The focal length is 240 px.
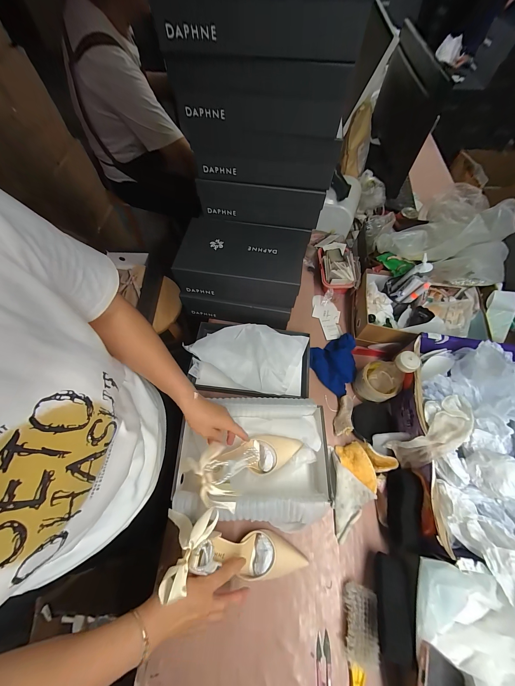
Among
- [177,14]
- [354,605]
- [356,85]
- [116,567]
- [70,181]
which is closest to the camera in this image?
[177,14]

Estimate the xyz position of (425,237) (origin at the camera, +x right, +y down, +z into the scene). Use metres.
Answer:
(0.459, -0.289, 0.667)

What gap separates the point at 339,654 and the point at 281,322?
2.114 ft

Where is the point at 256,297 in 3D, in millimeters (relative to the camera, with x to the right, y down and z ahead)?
(-3, -115, 614)

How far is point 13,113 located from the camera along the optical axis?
0.911 meters

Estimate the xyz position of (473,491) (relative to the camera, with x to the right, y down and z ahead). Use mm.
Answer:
(375, 258, 423)

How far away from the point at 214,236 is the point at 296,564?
0.723 meters

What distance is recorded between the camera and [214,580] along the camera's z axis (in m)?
0.387

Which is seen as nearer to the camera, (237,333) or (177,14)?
(177,14)

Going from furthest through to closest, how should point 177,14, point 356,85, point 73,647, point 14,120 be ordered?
1. point 14,120
2. point 356,85
3. point 177,14
4. point 73,647

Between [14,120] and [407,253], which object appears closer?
[407,253]

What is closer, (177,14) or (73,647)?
(73,647)

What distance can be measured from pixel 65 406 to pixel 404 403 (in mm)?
612

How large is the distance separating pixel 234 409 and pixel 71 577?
0.829m

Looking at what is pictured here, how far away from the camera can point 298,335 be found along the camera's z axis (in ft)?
2.127

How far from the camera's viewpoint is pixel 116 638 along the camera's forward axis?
0.994ft

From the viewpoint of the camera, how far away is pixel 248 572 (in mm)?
452

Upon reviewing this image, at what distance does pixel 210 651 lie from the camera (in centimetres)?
42.0

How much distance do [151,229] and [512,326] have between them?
1672 millimetres

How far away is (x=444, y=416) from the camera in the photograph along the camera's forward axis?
0.444 meters

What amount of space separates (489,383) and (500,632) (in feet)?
1.264

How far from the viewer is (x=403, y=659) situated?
14.13 inches

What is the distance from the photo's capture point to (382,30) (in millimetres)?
580
